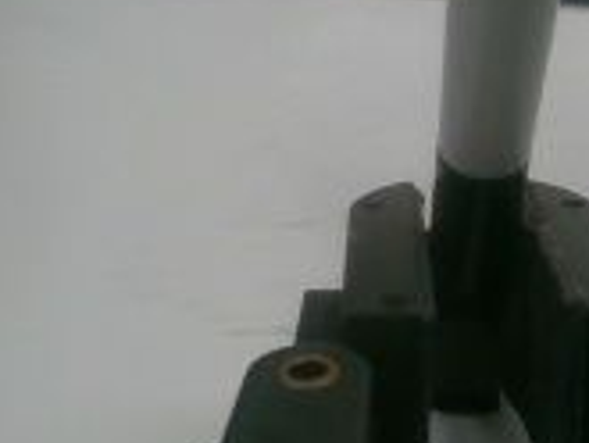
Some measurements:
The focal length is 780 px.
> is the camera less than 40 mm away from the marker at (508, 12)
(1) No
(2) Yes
1
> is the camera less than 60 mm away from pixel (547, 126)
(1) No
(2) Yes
1
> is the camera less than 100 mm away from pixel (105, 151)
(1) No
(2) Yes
1
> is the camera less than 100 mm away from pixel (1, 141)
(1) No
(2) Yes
1
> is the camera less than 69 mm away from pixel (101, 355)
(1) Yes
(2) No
2
